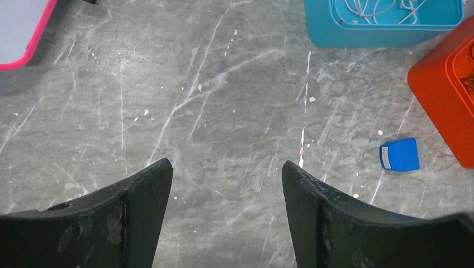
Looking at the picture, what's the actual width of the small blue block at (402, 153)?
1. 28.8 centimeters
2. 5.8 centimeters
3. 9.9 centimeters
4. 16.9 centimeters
2
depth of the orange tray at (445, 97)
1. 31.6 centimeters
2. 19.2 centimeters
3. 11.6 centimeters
1
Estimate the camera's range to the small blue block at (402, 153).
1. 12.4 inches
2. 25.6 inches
1
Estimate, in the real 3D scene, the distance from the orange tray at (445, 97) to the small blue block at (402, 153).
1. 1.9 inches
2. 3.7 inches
2
